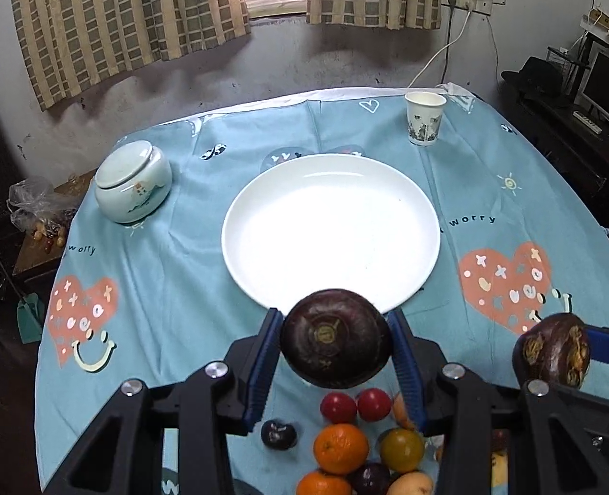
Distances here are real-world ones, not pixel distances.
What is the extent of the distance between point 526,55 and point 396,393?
151.5cm

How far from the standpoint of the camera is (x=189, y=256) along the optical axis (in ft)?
1.172

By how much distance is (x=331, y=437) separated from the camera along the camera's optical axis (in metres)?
0.201

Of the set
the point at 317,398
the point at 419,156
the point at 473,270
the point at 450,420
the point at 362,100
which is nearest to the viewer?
the point at 450,420

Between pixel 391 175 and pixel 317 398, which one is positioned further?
pixel 391 175

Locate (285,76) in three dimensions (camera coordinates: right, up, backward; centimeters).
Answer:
(-8.4, 62.9, -96.0)

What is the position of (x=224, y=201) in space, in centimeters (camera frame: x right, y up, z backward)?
(-11.7, 6.6, -41.4)

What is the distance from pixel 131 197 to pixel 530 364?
461mm

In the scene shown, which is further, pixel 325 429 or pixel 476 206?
pixel 476 206

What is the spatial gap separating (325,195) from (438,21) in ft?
2.847

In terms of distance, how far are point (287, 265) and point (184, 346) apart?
0.149 meters

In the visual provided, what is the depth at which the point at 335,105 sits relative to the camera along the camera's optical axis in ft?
1.801

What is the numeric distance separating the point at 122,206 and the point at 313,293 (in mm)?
383

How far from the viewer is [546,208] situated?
34.1 cm

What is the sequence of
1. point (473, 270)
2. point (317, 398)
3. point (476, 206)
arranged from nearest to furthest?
point (317, 398), point (473, 270), point (476, 206)

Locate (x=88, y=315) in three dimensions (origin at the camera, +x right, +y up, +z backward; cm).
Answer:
(-29.2, -9.2, -30.9)

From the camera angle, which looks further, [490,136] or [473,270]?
[490,136]

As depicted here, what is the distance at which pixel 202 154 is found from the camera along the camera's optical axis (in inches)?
19.33

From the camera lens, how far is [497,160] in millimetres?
417

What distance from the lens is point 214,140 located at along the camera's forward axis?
0.511 m

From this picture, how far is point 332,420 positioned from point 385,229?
0.233 m

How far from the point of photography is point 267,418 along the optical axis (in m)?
0.242

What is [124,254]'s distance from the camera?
365 mm
